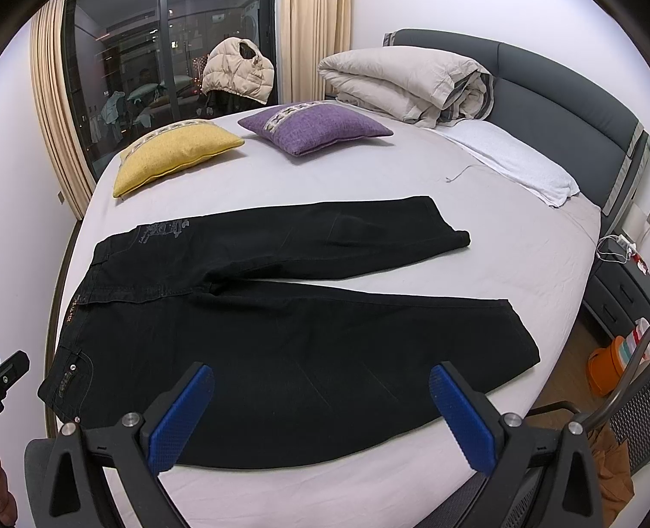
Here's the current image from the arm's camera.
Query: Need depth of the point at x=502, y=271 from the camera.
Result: I'd say 41 centimetres.
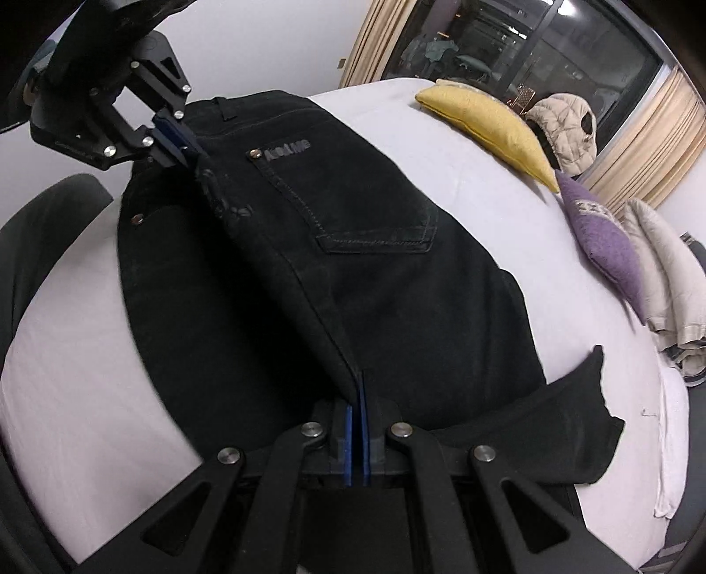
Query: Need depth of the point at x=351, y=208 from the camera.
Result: I'd say 21 centimetres.
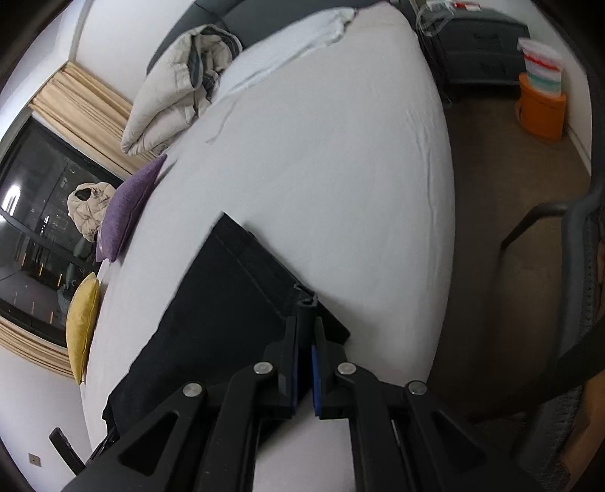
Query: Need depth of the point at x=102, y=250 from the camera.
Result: I'd say 59 centimetres.
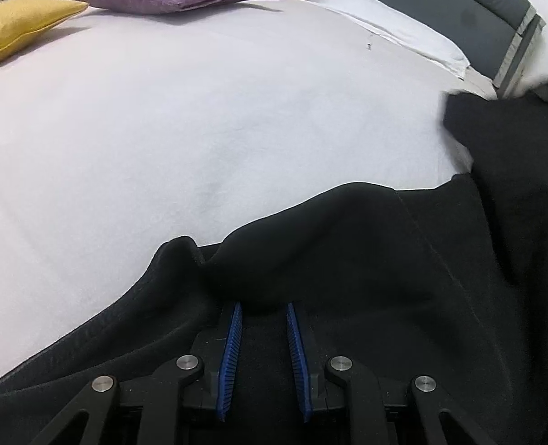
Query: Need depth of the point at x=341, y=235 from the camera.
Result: I'd say 14 centimetres.
